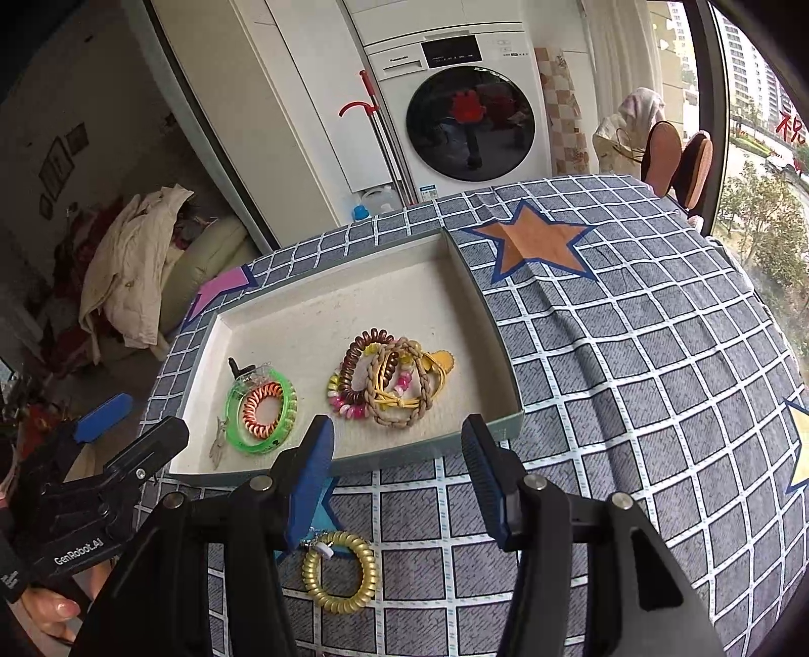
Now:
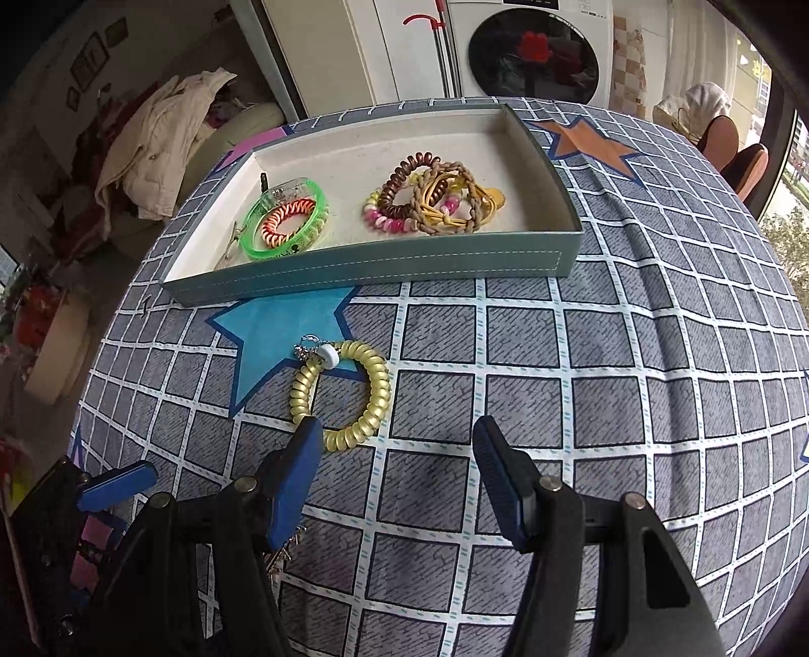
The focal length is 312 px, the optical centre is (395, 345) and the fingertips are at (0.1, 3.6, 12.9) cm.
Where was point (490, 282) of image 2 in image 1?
[447, 459]
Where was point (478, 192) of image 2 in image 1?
[426, 362]
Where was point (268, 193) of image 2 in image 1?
[240, 381]
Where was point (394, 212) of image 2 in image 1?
[354, 398]
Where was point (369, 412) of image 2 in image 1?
[365, 587]
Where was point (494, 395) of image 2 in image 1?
[460, 561]
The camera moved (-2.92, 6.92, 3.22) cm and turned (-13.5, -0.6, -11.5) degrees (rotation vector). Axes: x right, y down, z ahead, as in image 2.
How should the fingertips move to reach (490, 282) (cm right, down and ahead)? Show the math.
Match in image 1: (447, 459)
Lens distortion: too large to triangulate
Depth ≈ 17.0 cm
Right of the camera ≈ 5.4 cm
Down from the camera ≈ -3.6 cm
Offset = (right, down, depth) - fingertips = (5.4, -3.6, 17.0) - (0.1, 3.6, 12.9) = (5.3, -7.2, 4.1) cm
Is that point where the fingertips would close? no
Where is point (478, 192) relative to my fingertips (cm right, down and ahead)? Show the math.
Match in image 1: (426, 362)
Lens distortion: too large to triangulate
Depth ≈ 19.3 cm
Right of the camera ≈ 5.7 cm
Down from the camera ≈ -10.6 cm
Offset = (right, down, depth) - fingertips = (5.7, -10.6, 19.3) - (0.1, 3.6, 12.9) = (5.6, -14.2, 6.4) cm
Is that point where the fingertips would close? no
